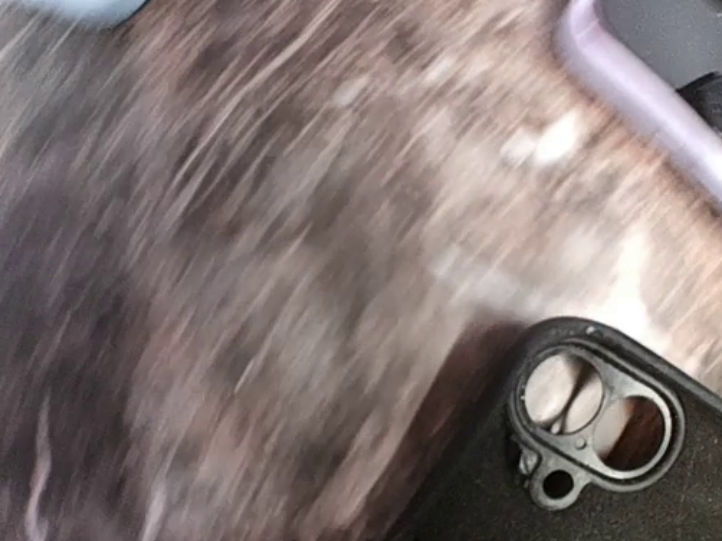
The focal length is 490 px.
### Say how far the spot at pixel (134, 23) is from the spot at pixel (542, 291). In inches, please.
4.6 inches

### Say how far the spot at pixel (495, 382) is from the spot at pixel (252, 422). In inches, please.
2.0 inches

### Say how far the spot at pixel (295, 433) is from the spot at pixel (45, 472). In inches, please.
2.6 inches

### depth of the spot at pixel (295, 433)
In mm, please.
97 millimeters

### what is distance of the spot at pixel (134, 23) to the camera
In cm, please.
10.7 centimeters

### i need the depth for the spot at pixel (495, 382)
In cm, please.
9.5 centimeters

